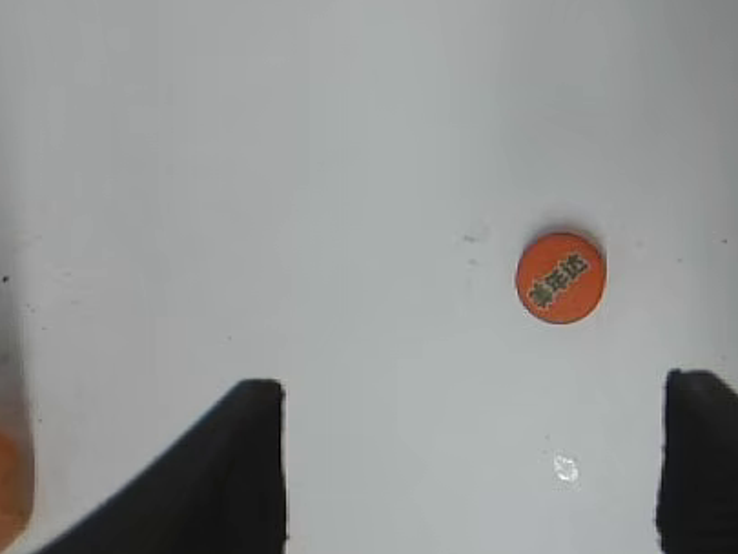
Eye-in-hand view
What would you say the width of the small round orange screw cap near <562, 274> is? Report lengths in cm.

approx. 2.6 cm

